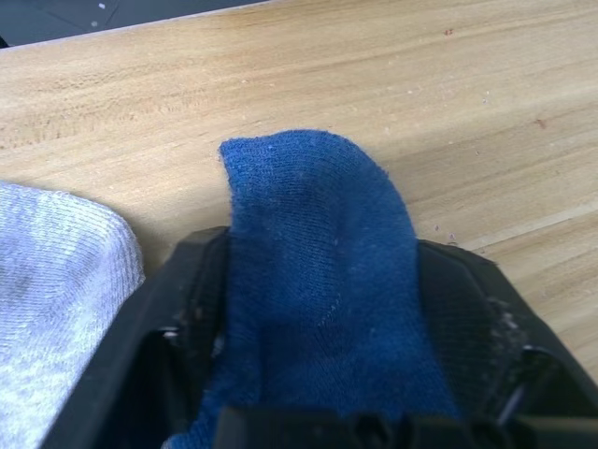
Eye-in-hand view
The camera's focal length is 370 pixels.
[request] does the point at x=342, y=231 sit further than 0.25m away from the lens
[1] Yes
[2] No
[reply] 2
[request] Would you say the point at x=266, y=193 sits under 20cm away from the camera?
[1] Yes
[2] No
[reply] 1
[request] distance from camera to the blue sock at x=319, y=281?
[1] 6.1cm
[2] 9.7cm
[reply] 2
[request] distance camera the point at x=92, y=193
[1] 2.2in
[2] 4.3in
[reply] 2
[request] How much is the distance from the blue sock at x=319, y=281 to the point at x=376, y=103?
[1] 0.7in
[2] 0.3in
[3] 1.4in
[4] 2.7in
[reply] 4
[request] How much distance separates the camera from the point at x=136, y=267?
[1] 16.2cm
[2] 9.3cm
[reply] 2
